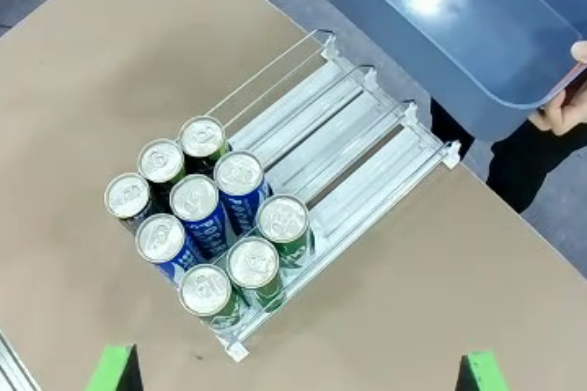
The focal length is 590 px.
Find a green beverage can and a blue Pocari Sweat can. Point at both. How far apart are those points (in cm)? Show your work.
Green beverage can: at (284, 225), depth ≈ 57.9 cm
Blue Pocari Sweat can: at (194, 194), depth ≈ 59.6 cm
Offset in the image plane ≈ 9.7 cm
Depth offset = 59.6 − 57.9 = 1.7 cm
Total distance = √(offset in the image plane² + depth offset²) = √(9.7² + 1.7²) = 9.8 cm
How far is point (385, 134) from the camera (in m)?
0.758
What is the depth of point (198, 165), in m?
0.655
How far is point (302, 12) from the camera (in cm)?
192.0
